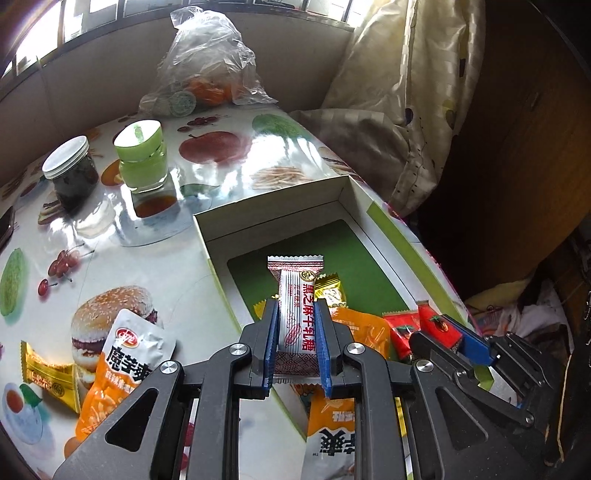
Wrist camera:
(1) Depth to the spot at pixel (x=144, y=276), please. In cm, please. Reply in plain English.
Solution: In camera coordinates, the spot at pixel (x=144, y=276) has a depth of 15.2 cm.
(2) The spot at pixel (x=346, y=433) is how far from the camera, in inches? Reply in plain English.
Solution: In camera coordinates, the spot at pixel (x=346, y=433) has a depth of 3.4 in.
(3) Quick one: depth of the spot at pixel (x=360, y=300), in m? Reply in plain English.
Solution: The depth of the spot at pixel (x=360, y=300) is 0.174 m.
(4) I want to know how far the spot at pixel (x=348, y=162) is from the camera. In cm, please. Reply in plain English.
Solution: The range from the camera to the spot at pixel (x=348, y=162) is 50.7 cm.
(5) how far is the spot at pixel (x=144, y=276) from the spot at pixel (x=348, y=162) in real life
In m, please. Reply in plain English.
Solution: The segment joining the spot at pixel (x=348, y=162) and the spot at pixel (x=144, y=276) has a length of 0.490 m.
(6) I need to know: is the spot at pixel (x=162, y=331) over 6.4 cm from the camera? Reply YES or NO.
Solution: YES
